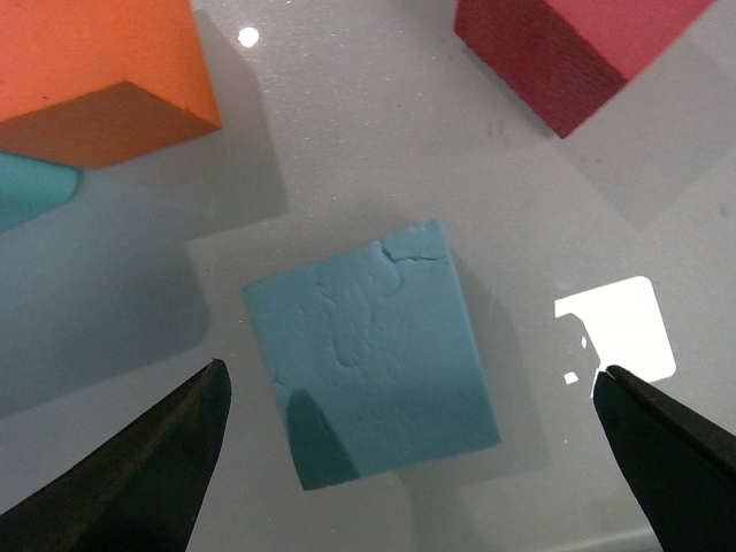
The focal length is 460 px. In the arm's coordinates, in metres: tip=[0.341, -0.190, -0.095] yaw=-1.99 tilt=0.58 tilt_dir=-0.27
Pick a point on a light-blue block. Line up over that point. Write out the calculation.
Light-blue block: at (369, 344)
Spot straight below the gripper: (406, 367)
Gap right in the image ≈ -0.009 m
Gap up in the image ≈ 0.006 m
Image right, in the arm's axes = (cos(yaw), sin(yaw)) = (cos(-1.99), sin(-1.99)) = (-0.407, -0.913)
Image up, in the arm's axes = (-sin(yaw), cos(yaw)) = (0.913, -0.407)
Move = gap right * image right + gap up * image up = -0.009 * (-0.407, -0.913) + 0.006 * (0.913, -0.407) = (0.009, 0.006) m
New position = tip + move = (0.341, -0.190) + (0.009, 0.006) = (0.350, -0.184) m
Length of the move = sqrt(0.009^2 + 0.006^2) = 0.011 m
Lined up already (within 0.02 m)? 0.011 < 0.02, so yes
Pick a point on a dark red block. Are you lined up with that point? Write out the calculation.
Dark red block: at (575, 45)
Spot straight below the gripper: (406, 367)
Gap right in the image ≈ 0.043 m
Gap up in the image ≈ 0.085 m
Image right, in the arm's axes = (cos(yaw), sin(yaw)) = (cos(-1.99), sin(-1.99)) = (-0.407, -0.913)
Image up, in the arm's axes = (-sin(yaw), cos(yaw)) = (0.913, -0.407)
Move = gap right * image right + gap up * image up = 0.043 * (-0.407, -0.913) + 0.085 * (0.913, -0.407) = (0.060, -0.074) m
New position = tip + move = (0.341, -0.190) + (0.060, -0.074) = (0.401, -0.264) m
Length of the move = sqrt(0.060^2 + (-0.074)^2) = 0.095 m
Lined up (within 0.02 m)? 0.095 >= 0.02, so no
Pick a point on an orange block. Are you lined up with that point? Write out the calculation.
Orange block: at (92, 58)
Spot straight below the gripper: (406, 367)
Gap right in the image ≈ -0.092 m
Gap up in the image ≈ 0.085 m
Image right, in the arm's axes = (cos(yaw), sin(yaw)) = (cos(-1.99), sin(-1.99)) = (-0.407, -0.913)
Image up, in the arm's axes = (-sin(yaw), cos(yaw)) = (0.913, -0.407)
Move = gap right * image right + gap up * image up = -0.092 * (-0.407, -0.913) + 0.085 * (0.913, -0.407) = (0.115, 0.049) m
New position = tip + move = (0.341, -0.190) + (0.115, 0.049) = (0.456, -0.141) m
Length of the move = sqrt(0.115^2 + 0.049^2) = 0.125 m
Lined up (within 0.02 m)? 0.125 >= 0.02, so no
